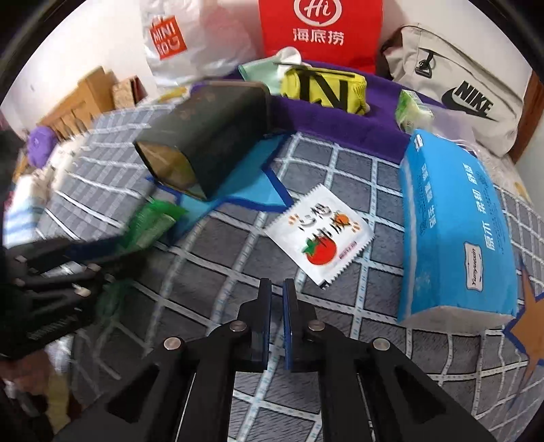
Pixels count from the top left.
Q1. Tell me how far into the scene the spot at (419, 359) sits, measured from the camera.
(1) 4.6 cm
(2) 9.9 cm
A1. 2

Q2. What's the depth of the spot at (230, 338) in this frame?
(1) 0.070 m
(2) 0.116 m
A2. 1

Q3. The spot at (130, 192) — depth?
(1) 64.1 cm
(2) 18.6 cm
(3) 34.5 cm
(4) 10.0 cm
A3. 2

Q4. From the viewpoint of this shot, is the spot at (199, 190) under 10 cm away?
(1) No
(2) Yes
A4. 1

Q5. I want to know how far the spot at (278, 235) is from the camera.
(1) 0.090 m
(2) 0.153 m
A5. 2

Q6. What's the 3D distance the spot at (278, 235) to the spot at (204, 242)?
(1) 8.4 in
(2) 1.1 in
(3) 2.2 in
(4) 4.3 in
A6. 3

